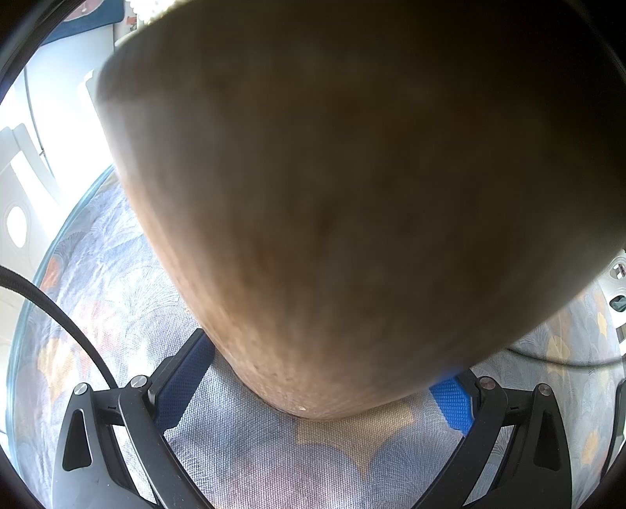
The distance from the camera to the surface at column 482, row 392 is 6.2 cm.
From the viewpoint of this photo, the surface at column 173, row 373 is 7.2 cm away.
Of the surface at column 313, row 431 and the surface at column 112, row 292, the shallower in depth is the surface at column 313, row 431.
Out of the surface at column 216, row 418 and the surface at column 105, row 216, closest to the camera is the surface at column 216, row 418.
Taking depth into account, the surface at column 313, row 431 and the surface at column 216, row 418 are 4.2 cm apart.
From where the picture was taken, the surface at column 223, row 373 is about 9.8 cm away.
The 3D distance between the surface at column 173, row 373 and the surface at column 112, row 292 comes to 8.4 cm.
